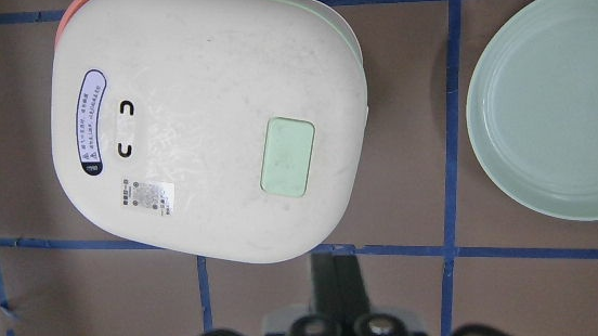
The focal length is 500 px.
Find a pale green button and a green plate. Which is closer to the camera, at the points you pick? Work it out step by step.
Pale green button: pixel (289, 136), depth: about 27.5 cm
Green plate: pixel (555, 94), depth: about 42.2 cm
Comparison: 27.5 < 42.2
Closer to the camera: pale green button
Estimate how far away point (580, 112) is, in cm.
42.3
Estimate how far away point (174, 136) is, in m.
0.28
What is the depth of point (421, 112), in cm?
44.9
